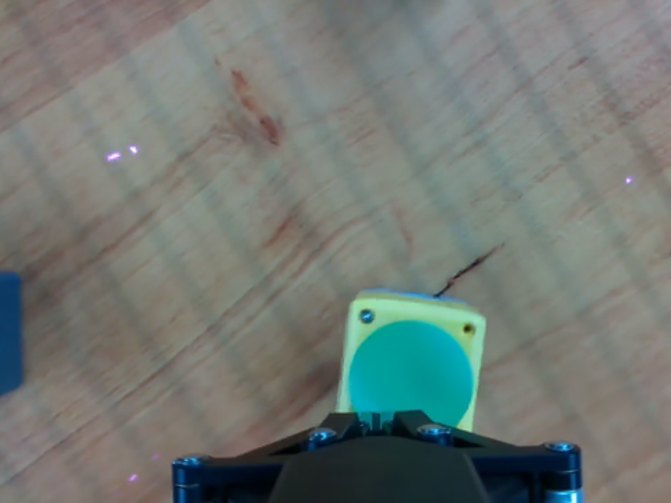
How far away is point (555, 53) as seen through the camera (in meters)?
0.375

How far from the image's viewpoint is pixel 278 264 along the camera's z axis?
0.393 m

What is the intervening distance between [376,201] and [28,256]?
8.52 inches

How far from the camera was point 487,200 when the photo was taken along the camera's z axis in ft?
1.252

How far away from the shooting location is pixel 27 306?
0.405 m

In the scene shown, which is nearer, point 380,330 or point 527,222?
point 380,330

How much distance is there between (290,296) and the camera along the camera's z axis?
0.393 m

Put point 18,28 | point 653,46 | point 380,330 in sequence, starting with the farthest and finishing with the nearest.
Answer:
point 18,28 > point 653,46 > point 380,330

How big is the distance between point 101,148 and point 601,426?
35.2cm

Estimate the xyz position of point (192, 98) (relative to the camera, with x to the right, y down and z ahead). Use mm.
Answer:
(-86, -93, 393)

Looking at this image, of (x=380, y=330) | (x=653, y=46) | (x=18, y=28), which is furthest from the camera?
(x=18, y=28)

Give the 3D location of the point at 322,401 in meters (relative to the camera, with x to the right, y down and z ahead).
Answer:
(-0.008, 0.094, 0.394)

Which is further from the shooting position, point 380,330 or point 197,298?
point 197,298

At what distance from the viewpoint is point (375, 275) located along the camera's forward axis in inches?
15.30

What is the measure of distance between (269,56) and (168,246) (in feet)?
0.430

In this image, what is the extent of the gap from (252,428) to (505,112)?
0.819ft

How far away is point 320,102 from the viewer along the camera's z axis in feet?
1.270

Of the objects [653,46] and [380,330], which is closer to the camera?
[380,330]

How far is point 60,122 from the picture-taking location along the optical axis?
1.310 ft

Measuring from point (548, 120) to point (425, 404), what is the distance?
0.191 metres

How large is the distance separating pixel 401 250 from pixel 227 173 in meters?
0.117

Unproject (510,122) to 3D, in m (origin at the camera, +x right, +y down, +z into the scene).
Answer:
(0.107, -0.079, 0.379)

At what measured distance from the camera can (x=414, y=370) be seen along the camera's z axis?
303 millimetres
